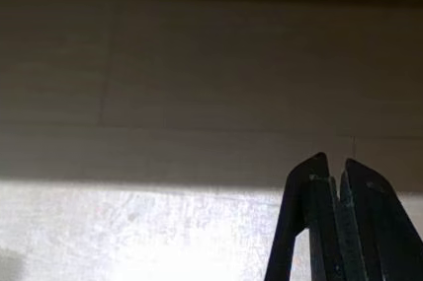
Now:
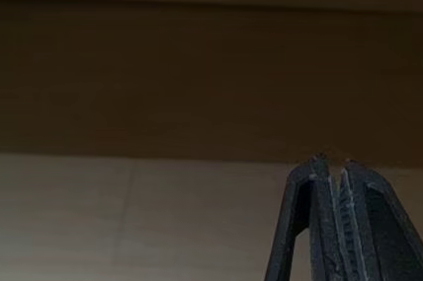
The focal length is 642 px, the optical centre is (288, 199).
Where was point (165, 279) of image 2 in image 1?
[159, 144]
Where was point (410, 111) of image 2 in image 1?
out of view
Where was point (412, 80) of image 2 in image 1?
out of view
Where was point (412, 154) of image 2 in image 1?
out of view
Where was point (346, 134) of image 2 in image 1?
out of view
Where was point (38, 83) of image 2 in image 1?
out of view
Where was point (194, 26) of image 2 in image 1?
out of view
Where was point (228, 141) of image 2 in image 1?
out of view
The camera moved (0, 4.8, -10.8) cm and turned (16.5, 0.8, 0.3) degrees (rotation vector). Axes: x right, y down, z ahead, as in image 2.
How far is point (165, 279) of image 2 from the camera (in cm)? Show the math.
In image 1: (159, 144)
Lens distortion: small
With the camera's turn undone = (159, 144) rotated by (-16.5, -0.8, -0.3) degrees = (147, 332)
Disparity in y = 332 - 279 = 53 px
Pixels from centre = 332 - 199 = 133 px
Depth = (focal length * move down - pixels from centre * move ahead) / disparity = (642 * 4.8 - 133 * (-10.8)) / 53 = (3081.6 - (-1436.4)) / 53 = 4518 / 53 = 85.2 cm
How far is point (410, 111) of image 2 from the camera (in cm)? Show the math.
In image 1: out of view, so can't triangulate
Depth by eye ~ 104.9 cm
